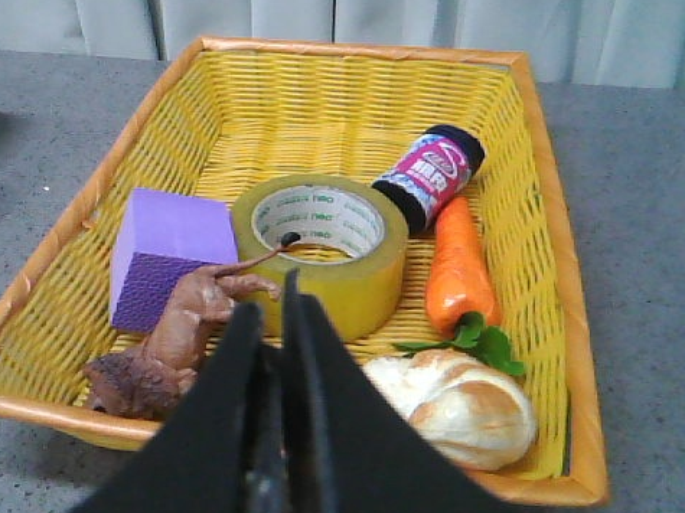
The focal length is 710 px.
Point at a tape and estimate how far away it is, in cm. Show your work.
Pixel: (338, 215)
Edge pixels: (256, 186), (400, 294)
Span in the image = √((400 - 256)² + (294 - 186)²) = 180 px
Real span ≈ 11.3 cm
Distance = focal length × real span / span in the image = 710 × 11.3 / 180 = 44.6 cm
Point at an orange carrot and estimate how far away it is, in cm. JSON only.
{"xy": [460, 287], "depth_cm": 39.6}
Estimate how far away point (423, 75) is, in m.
0.594
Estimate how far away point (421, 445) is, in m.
0.073
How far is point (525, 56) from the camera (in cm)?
57.7
